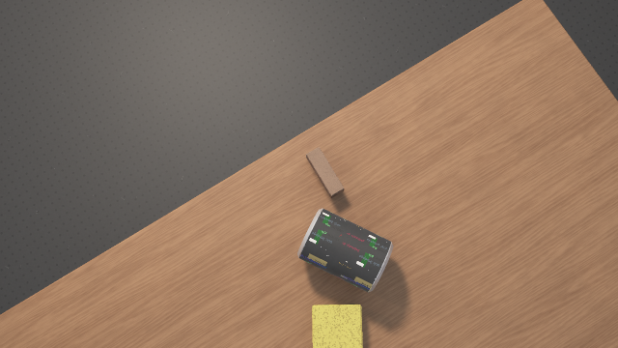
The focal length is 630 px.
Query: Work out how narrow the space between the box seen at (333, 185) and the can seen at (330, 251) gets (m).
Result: Approx. 0.023 meters.
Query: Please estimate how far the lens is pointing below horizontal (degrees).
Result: Approx. 79 degrees.
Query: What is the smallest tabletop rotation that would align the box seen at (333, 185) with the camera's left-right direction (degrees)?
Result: Approx. 59 degrees.
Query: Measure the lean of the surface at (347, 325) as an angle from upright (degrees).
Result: Approx. 90 degrees.
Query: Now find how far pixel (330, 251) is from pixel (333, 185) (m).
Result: Approx. 0.105 meters.
